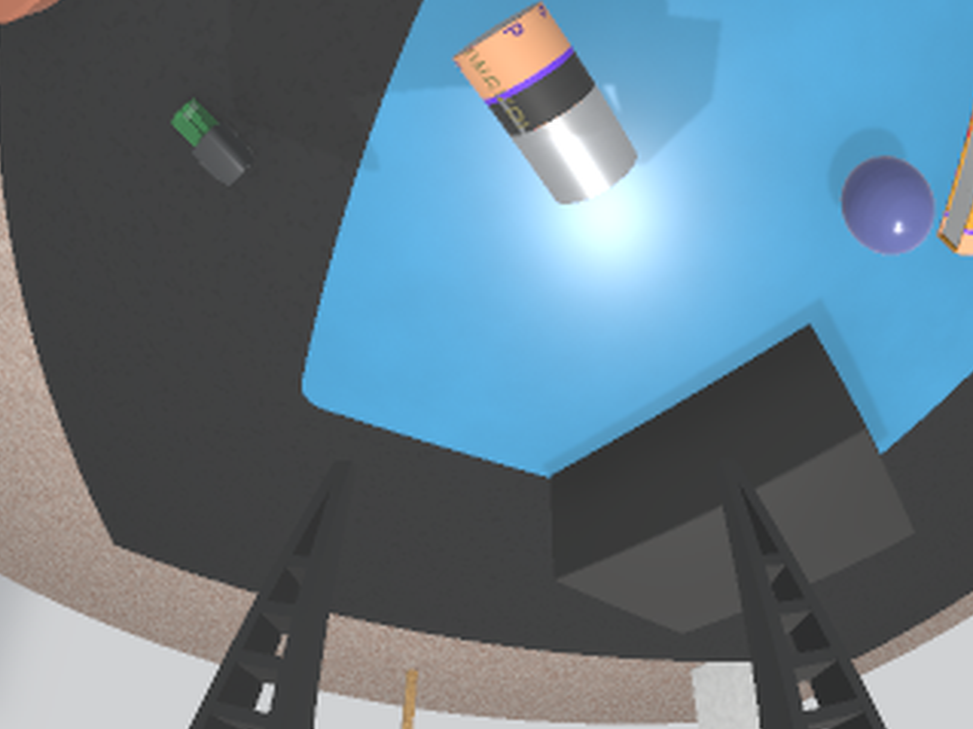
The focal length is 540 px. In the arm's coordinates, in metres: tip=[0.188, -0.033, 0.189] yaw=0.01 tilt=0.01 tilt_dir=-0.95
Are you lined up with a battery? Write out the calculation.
Battery: at (547, 105)
Going straight down, the gripper lands at: (533, 228)
Offset right in the image ≈ 0.005 m
Offset up in the image ≈ 0.060 m
Image right, in the arm's axes = (cos(yaw), sin(yaw)) = (cos(0.01), sin(0.01)) = (1.000, 0.010)
Image up, in the arm's axes = (-sin(yaw), cos(yaw)) = (-0.010, 1.000)
Move = offset right × image right + offset up × image up = 0.005 × (1.000, 0.010) + 0.060 × (-0.010, 1.000) = (0.004, 0.060) m
Goal = tip + move = (0.188, -0.033) + (0.004, 0.060) = (0.192, 0.027) m
Distance to move = √(0.004² + 0.060²) = 0.060 m
Lined up (within 0.02 m)? 0.060 ≥ 0.02, so no
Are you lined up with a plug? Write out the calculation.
Plug: at (215, 141)
Going straight down, the gripper lands at: (533, 228)
Offset right in the image ≈ -0.117 m
Offset up in the image ≈ 0.054 m
Image right, in the arm's axes = (cos(yaw), sin(yaw)) = (cos(0.01), sin(0.01)) = (1.000, 0.010)
Image up, in the arm's axes = (-sin(yaw), cos(yaw)) = (-0.010, 1.000)
Move = offset right × image right + offset up × image up = -0.117 × (1.000, 0.010) + 0.054 × (-0.010, 1.000) = (-0.118, 0.053) m
Goal = tip + move = (0.188, -0.033) + (-0.118, 0.053) = (0.070, 0.020) m
Distance to move = √((-0.118)² + 0.053²) = 0.129 m
Lined up (within 0.02 m)? 0.129 ≥ 0.02, so no
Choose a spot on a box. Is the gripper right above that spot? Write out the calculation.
Box: at (666, 495)
Going straight down, the gripper lands at: (533, 228)
Offset right in the image ≈ 0.063 m
Offset up in the image ≈ -0.111 m
Image right, in the arm's axes = (cos(yaw), sin(yaw)) = (cos(0.01), sin(0.01)) = (1.000, 0.010)
Image up, in the arm's axes = (-sin(yaw), cos(yaw)) = (-0.010, 1.000)
Move = offset right × image right + offset up × image up = 0.063 × (1.000, 0.010) + (-0.111) × (-0.010, 1.000) = (0.064, -0.110) m
Goal = tip + move = (0.188, -0.033) + (0.064, -0.110) = (0.252, -0.143) m
Distance to move = √(0.064² + (-0.110)²) = 0.127 m
Lined up (within 0.02 m)? 0.127 ≥ 0.02, so no
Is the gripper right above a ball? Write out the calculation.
Ball: at (889, 205)
Going straight down, the gripper lands at: (533, 228)
Offset right in the image ≈ 0.128 m
Offset up in the image ≈ 0.036 m
Image right, in the arm's axes = (cos(yaw), sin(yaw)) = (cos(0.01), sin(0.01)) = (1.000, 0.010)
Image up, in the arm's axes = (-sin(yaw), cos(yaw)) = (-0.010, 1.000)
Move = offset right × image right + offset up × image up = 0.128 × (1.000, 0.010) + 0.036 × (-0.010, 1.000) = (0.128, 0.037) m
Goal = tip + move = (0.188, -0.033) + (0.128, 0.037) = (0.316, 0.004) m
Distance to move = √(0.128² + 0.037²) = 0.133 m
Lined up (within 0.02 m)? 0.133 ≥ 0.02, so no
